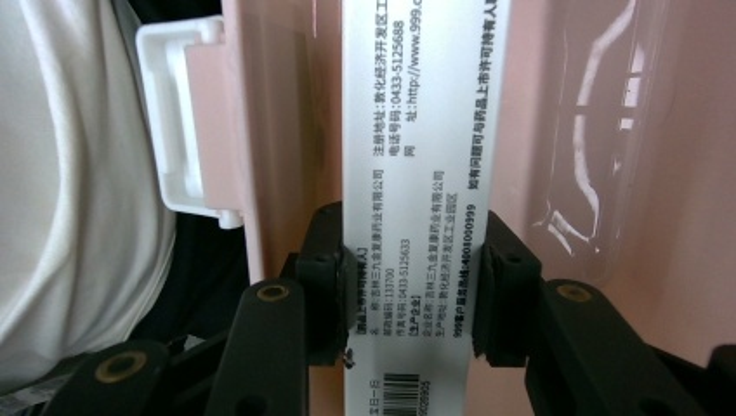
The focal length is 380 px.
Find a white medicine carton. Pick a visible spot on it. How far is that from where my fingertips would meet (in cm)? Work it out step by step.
Where the fingertips would meet: pixel (397, 229), depth ≈ 11.2 cm
White medicine carton: pixel (417, 156), depth ≈ 7.8 cm
Ahead = object depth - fingertip depth = 7.8 - 11.2 = -3.4 cm
Right of the fingertips ≈ 0.1 cm
Down from the fingertips ≈ -1.7 cm
Distance = √(ahead² + right² + down²) = √((-3.4)² + 0.1² + (-1.7)²) = 3.8 cm
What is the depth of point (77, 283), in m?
0.210
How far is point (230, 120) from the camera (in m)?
0.073
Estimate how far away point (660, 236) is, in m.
0.175
